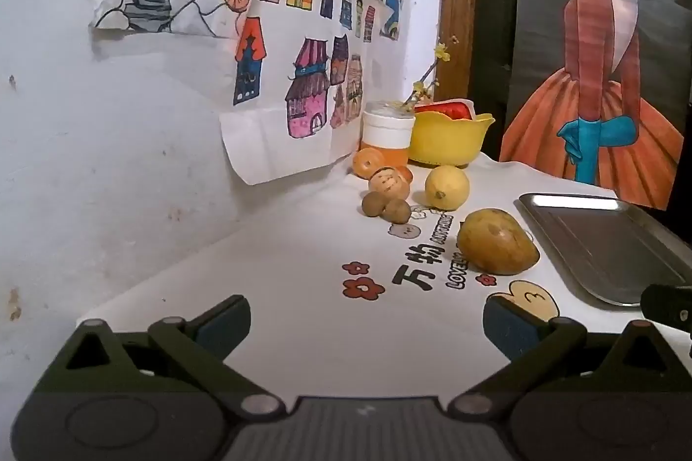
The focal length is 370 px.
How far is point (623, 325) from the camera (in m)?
0.227
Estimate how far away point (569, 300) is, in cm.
26.4
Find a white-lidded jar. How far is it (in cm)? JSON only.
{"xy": [386, 123], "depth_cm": 54.3}
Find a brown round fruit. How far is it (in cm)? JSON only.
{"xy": [373, 203], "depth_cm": 39.8}
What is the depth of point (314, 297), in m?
0.249
